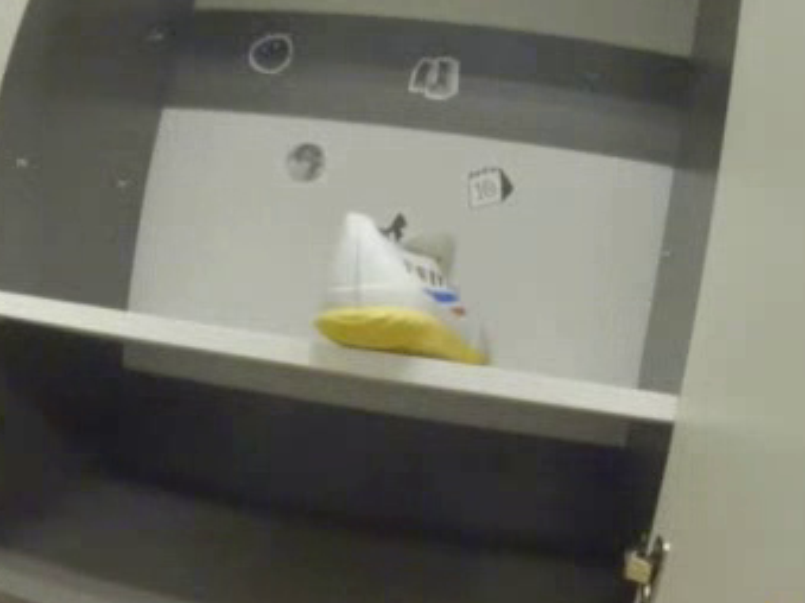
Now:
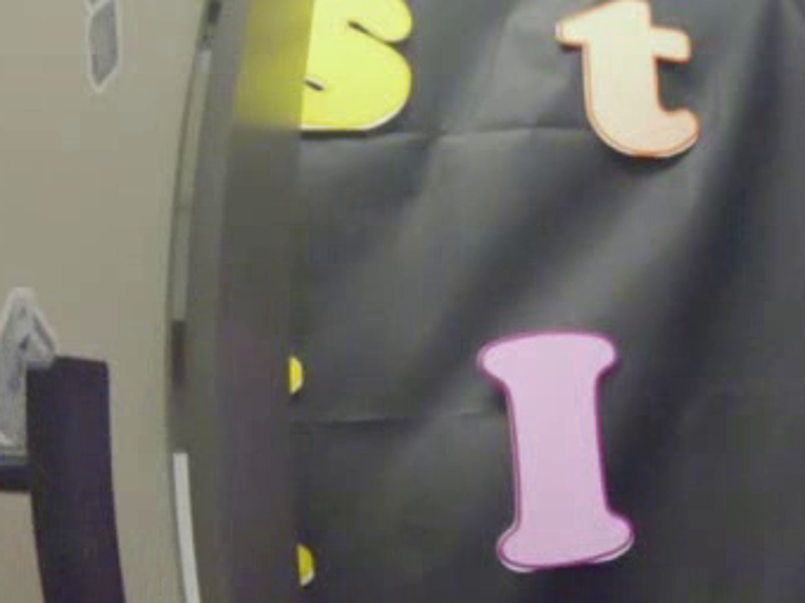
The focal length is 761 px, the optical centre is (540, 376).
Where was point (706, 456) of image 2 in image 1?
out of view
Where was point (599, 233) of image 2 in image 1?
out of view
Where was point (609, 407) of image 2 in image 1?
out of view
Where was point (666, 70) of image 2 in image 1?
out of view
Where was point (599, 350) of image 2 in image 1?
out of view
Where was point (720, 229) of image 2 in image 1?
out of view
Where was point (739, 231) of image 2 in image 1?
out of view
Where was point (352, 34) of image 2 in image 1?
out of view
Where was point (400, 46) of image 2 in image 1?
out of view
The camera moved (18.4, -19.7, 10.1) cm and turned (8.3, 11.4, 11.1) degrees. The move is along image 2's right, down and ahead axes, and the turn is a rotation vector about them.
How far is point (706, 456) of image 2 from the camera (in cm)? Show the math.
Same point in image 1: out of view, so can't triangulate
Depth ≈ 94.1 cm
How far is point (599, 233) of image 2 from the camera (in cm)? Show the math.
Same point in image 1: out of view, so can't triangulate
Depth ≈ 95.4 cm
